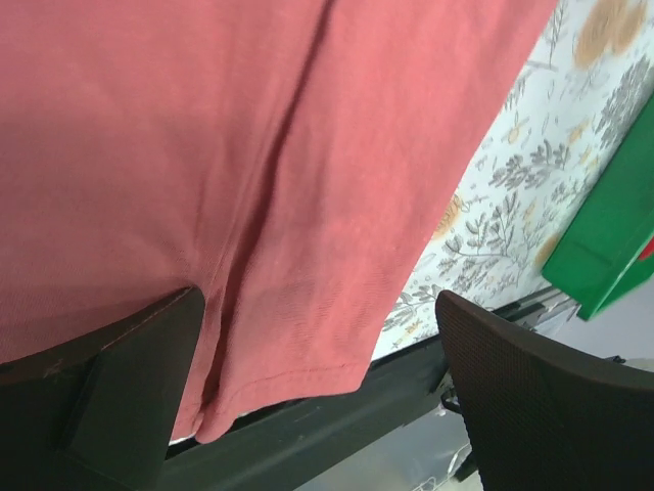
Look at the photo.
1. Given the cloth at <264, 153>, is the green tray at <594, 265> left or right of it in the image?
right
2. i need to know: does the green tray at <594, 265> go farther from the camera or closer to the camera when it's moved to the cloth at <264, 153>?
closer
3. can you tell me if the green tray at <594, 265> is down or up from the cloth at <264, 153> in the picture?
down
